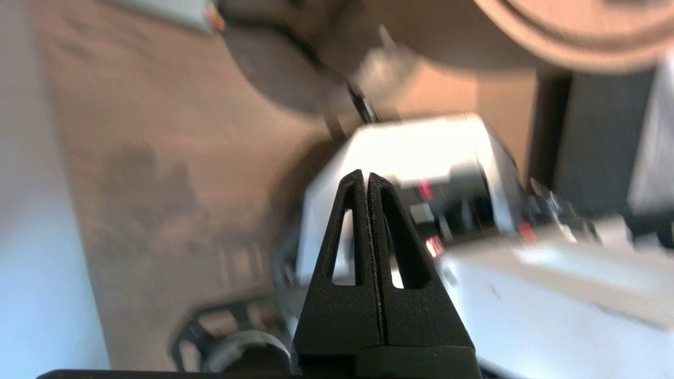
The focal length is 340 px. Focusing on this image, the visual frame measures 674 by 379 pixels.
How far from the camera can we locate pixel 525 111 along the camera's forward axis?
0.398m

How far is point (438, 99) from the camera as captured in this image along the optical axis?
385mm
